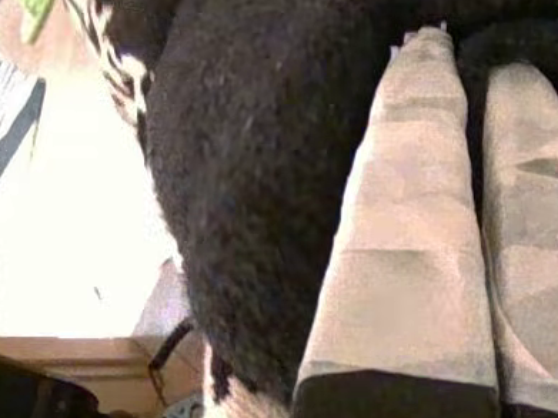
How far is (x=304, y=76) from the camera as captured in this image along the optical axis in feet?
0.48

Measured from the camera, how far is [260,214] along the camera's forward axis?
0.15 meters

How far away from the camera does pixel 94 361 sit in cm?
165.9

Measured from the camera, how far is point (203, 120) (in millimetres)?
168

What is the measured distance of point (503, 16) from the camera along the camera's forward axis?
5.47 inches

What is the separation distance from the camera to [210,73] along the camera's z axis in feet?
0.57
